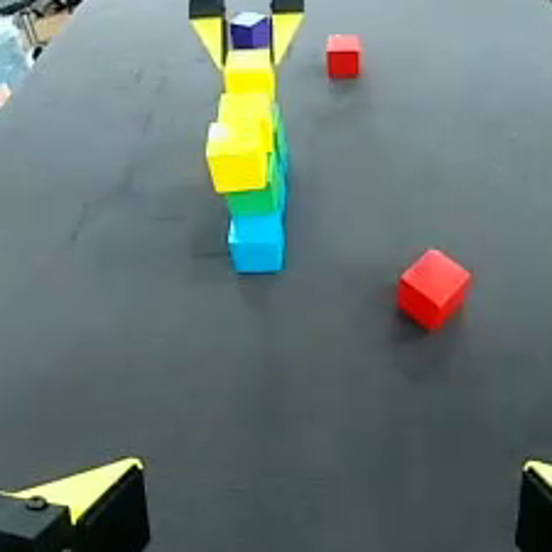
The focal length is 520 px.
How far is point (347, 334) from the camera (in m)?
0.307
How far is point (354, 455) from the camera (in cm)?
26.4
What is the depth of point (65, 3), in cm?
244.9
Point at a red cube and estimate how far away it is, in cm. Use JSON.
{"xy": [435, 283], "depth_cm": 29.3}
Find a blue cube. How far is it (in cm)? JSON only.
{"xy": [253, 234], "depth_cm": 31.8}
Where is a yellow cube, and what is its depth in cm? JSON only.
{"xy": [239, 160], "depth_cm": 28.1}
